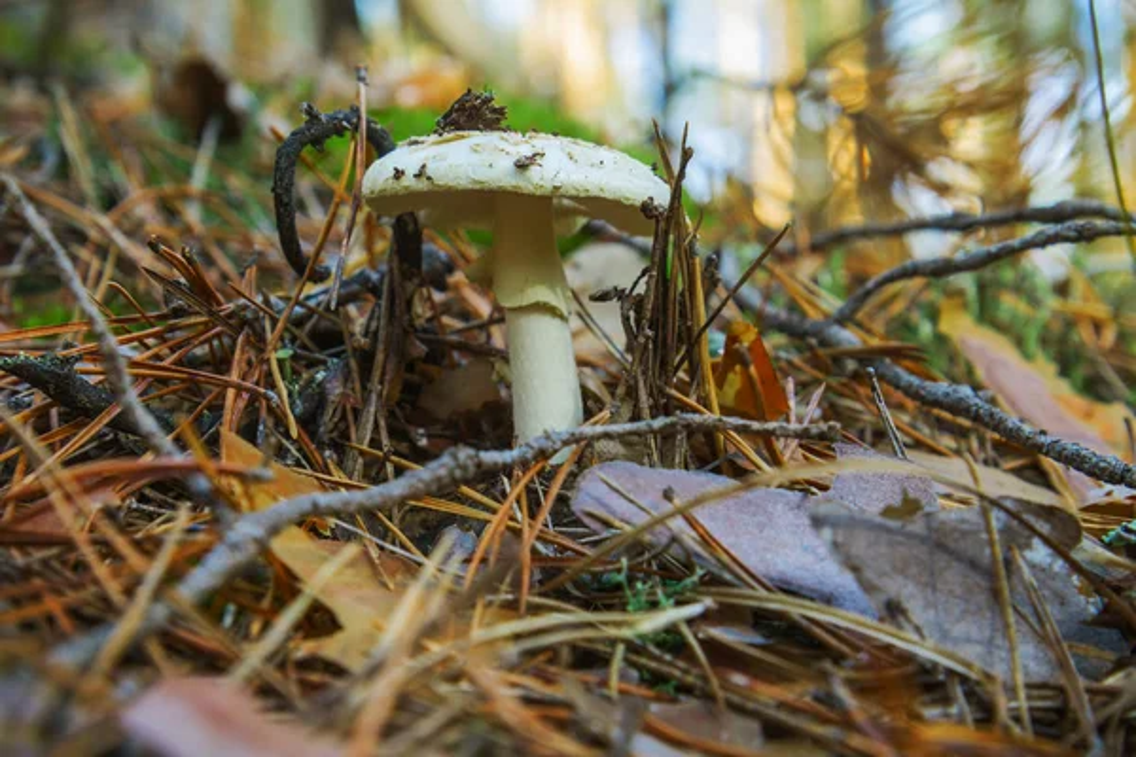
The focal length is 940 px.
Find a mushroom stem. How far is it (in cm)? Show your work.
Pixel: (534, 316)
Edges: (517, 195), (550, 430)
Size in pixels = √((550 - 517)² + (430 - 195)²) = 237 px
Physical size ≈ 6.4 cm
Depth = focal length × physical size / size in pixels = 940 × 6.4 / 237 = 25.4 cm
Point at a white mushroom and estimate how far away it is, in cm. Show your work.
Pixel: (519, 237)
Edges: (481, 131), (580, 419)
Size in pixels = √((580 - 481)² + (419 - 131)²) = 305 px
Physical size ≈ 8.1 cm
Depth = focal length × physical size / size in pixels = 940 × 8.1 / 305 = 25.0 cm
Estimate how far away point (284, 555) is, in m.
0.17
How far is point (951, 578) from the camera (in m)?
0.18
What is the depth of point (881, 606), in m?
0.17
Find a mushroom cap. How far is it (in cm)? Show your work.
Pixel: (512, 169)
Edges: (368, 173), (667, 188)
Size in pixels = √((667 - 368)² + (188 - 173)²) = 299 px
Physical size ≈ 6.8 cm
Depth = focal length × physical size / size in pixels = 940 × 6.8 / 299 = 21.4 cm
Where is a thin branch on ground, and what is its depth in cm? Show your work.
Pixel: (411, 489)
Edges: (53, 653), (837, 426)
Size in pixels = √((837 - 53)² + (653 - 426)²) = 816 px
Physical size ≈ 14.2 cm
Depth = focal length × physical size / size in pixels = 940 × 14.2 / 816 = 16.4 cm
